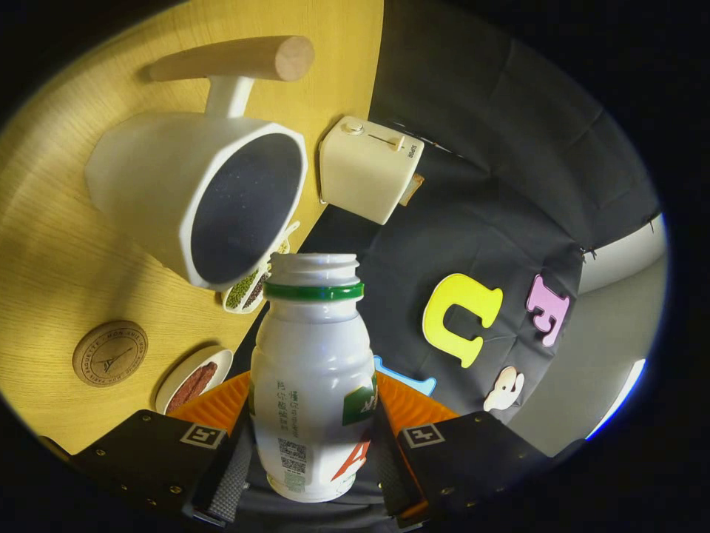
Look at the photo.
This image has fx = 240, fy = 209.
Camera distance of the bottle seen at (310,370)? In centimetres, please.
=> 7.6 centimetres
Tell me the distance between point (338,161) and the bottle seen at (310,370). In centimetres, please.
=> 36.6 centimetres
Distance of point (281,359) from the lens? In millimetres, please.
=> 78 millimetres
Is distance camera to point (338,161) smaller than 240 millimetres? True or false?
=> false
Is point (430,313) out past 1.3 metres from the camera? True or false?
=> false
